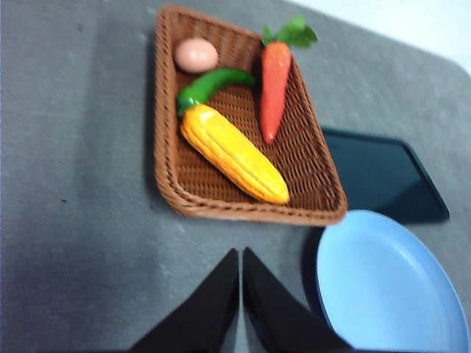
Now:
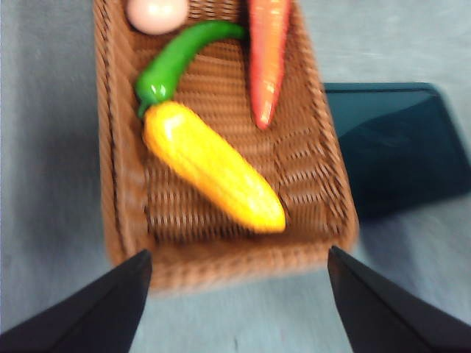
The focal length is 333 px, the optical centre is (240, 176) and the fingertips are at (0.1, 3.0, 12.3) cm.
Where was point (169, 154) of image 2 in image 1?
[201, 137]
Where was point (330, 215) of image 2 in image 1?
[324, 196]
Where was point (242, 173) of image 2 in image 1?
[256, 156]
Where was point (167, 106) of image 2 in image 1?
[202, 105]
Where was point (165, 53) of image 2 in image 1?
[201, 79]
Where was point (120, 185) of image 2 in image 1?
[170, 145]
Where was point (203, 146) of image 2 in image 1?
[228, 133]
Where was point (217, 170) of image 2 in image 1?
[237, 151]
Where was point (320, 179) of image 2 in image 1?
[315, 172]
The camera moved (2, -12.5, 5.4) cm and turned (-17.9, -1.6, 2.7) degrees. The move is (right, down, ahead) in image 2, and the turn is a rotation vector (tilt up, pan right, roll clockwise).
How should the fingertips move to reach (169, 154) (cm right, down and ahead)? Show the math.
Same point in image 1: (201, 137)
Lens distortion: small
Corrected for the turn = (201, 137) rotated by (17.9, 1.6, -2.7) degrees = (203, 26)
Disparity in y = 26 − 154 = -128 px
Pixels from centre = 26 − 176 = -150 px
Depth = (focal length × move down − pixels from centre × move ahead) ÷ disparity = (333 × (-12.5) − (-150) × 5.4) ÷ (-128) = (-4162.5 − (-810)) ÷ (-128) = -3352.5 ÷ (-128) = 26.2 cm
Right of the camera = (x − centre x) × depth ÷ focal length = (169 − 240) × 26.2 ÷ 333 = -5.6 cm
Down from the camera = (y − centre y) × depth ÷ focal length = (154 − 176) × 26.2 ÷ 333 = -1.7 cm
From the fingertips = (right, down, depth) − fingertips = (-5.6, -1.7, 26.2) − (0.1, 3.0, 12.3) = (-5.7, -4.7, 13.9) cm
Between the fingers? no
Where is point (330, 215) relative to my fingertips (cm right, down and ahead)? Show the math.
Same point in image 1: (324, 196)
Lens distortion: small
Corrected for the turn = (324, 196) rotated by (17.9, 1.6, -2.7) degrees = (335, 85)
Disparity in y = 85 − 215 = -130 px
Pixels from centre = 85 − 176 = -91 px
Depth = (focal length × move down − pixels from centre × move ahead) ÷ disparity = (333 × (-12.5) − (-91) × 5.4) ÷ (-130) = (-4162.5 − (-491.4)) ÷ (-130) = -3671.1 ÷ (-130) = 28.2 cm
Right of the camera = (x − centre x) × depth ÷ focal length = (330 − 240) × 28.2 ÷ 333 = 7.6 cm
Down from the camera = (y − centre y) × depth ÷ focal length = (215 − 176) × 28.2 ÷ 333 = 3.3 cm
From the fingertips = (right, down, depth) − fingertips = (7.6, 3.3, 28.2) − (0.1, 3.0, 12.3) = (7.5, 0.3, 15.9) cm
Between the fingers? no
